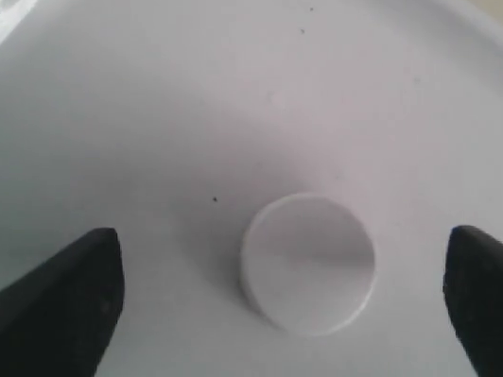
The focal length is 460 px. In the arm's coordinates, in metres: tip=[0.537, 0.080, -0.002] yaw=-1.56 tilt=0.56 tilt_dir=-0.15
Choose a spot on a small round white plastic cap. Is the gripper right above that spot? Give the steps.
Small round white plastic cap: at (307, 249)
Where the gripper would land: (276, 258)
Error right in the picture ≈ 0.010 m
Error up in the picture ≈ 0.003 m
Picture right, in the arm's axes = (cos(yaw), sin(yaw)) = (cos(-1.56), sin(-1.56)) = (0.011, -1.000)
Picture up, in the arm's axes = (-sin(yaw), cos(yaw)) = (1.000, 0.011)
Move = error right × picture right + error up × picture up = 0.010 × (0.011, -1.000) + 0.003 × (1.000, 0.011) = (0.003, -0.010) m
New position = tip + move = (0.537, 0.080) + (0.003, -0.010) = (0.540, 0.070) m
Length of the move = √(0.003² + (-0.010)²) = 0.010 m
Lined up (within 0.02 m)? 0.010 < 0.02, so yes
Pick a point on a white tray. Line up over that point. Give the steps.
White tray: at (183, 65)
Where the gripper would land: (276, 258)
Error right in the picture ≈ -0.031 m
Error up in the picture ≈ 0.064 m
Picture right, in the arm's axes = (cos(yaw), sin(yaw)) = (cos(-1.56), sin(-1.56)) = (0.011, -1.000)
Picture up, in the arm's axes = (-sin(yaw), cos(yaw)) = (1.000, 0.011)
Move = error right × picture right + error up × picture up = -0.031 × (0.011, -1.000) + 0.064 × (1.000, 0.011) = (0.064, 0.032) m
New position = tip + move = (0.537, 0.080) + (0.064, 0.032) = (0.601, 0.112) m
Length of the move = √(0.064² + 0.032²) = 0.072 m
Lined up before the move (within 0.02 m)? 0.072 ≥ 0.02, so no
